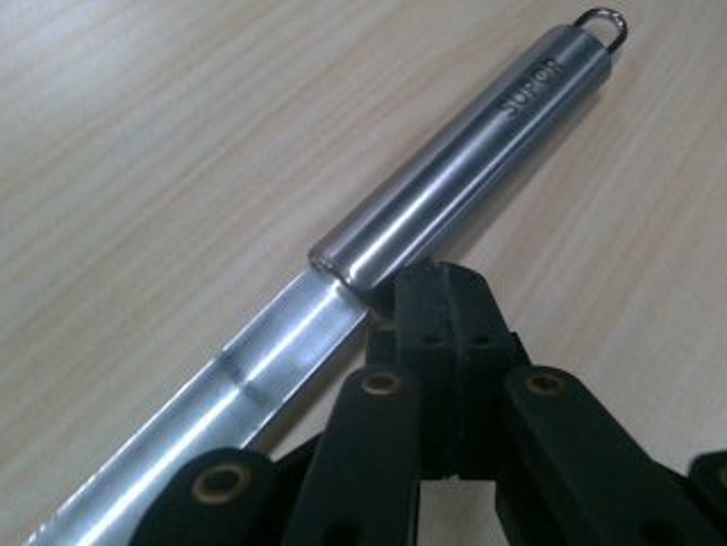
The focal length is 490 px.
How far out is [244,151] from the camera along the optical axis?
13.1 centimetres

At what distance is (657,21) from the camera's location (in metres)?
0.154

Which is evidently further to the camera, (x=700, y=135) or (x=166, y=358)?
(x=700, y=135)

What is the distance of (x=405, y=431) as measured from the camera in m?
0.061

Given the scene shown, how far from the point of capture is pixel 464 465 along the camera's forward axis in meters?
0.077

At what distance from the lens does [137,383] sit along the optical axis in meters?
0.109

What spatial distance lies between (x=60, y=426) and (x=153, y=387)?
0.77 inches

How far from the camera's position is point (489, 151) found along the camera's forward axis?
0.405 ft

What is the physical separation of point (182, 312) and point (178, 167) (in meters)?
0.039

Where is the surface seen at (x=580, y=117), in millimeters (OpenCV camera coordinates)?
(63, -45, 139)

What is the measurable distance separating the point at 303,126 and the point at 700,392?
0.391 feet

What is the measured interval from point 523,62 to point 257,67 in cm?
7.4

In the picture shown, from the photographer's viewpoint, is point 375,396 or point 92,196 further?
point 92,196

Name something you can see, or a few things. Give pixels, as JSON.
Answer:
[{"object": "small hanging ring", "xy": [603, 23]}]

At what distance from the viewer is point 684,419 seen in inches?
4.27

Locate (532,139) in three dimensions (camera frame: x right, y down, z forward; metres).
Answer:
(0.045, -0.035, 0.127)

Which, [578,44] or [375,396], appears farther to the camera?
[578,44]

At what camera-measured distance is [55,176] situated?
126mm
